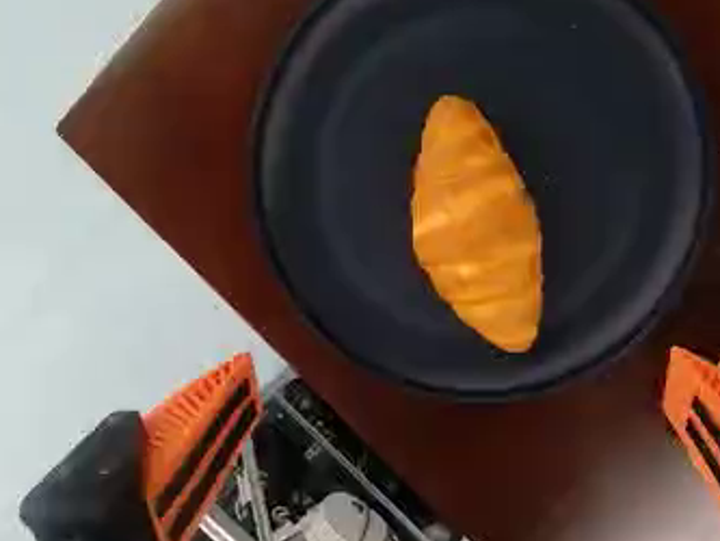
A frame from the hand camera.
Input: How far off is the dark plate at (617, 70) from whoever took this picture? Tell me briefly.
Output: 26.0 cm or so.
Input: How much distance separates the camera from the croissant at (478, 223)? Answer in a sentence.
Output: It's 25.6 cm away.
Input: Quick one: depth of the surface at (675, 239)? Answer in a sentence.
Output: The depth is 26.1 cm.
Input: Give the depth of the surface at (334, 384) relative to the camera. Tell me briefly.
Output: 34.4 cm or so.
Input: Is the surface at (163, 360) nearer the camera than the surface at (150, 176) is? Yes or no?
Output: No
